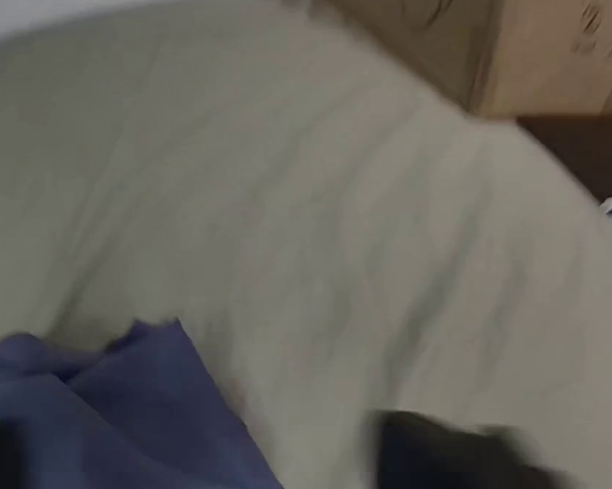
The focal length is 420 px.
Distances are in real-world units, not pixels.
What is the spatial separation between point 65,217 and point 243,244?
14.9cm

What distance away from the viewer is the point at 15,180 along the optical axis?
322 millimetres

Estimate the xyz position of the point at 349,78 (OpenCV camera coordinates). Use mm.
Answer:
(60, -199, 486)

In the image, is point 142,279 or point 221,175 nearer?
point 142,279

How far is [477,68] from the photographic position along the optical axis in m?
0.426

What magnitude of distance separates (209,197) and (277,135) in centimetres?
10.6

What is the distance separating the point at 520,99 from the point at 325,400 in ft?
1.376

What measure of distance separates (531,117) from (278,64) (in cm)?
32.7

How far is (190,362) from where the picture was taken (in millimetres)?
214

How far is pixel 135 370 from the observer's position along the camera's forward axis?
0.663 ft

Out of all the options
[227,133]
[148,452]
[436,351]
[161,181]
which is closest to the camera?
[148,452]

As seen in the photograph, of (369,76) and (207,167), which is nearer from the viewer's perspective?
(207,167)

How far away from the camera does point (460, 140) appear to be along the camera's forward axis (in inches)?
16.32

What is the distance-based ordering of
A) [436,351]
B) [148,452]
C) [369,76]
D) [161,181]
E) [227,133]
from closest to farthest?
[148,452]
[436,351]
[161,181]
[227,133]
[369,76]

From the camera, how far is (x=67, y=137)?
1.223ft

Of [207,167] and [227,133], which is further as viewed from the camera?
[227,133]

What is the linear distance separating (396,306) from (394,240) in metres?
0.058

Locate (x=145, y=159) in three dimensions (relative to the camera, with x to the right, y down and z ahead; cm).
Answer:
(-14.3, -7.8, 35.1)

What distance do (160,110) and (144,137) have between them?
5.5 centimetres

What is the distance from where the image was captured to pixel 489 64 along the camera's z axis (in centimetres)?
40.9

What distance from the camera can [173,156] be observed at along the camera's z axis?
1.172ft

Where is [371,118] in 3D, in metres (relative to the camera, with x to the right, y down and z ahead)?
(0.072, -0.128, 0.423)

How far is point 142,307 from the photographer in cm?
24.9
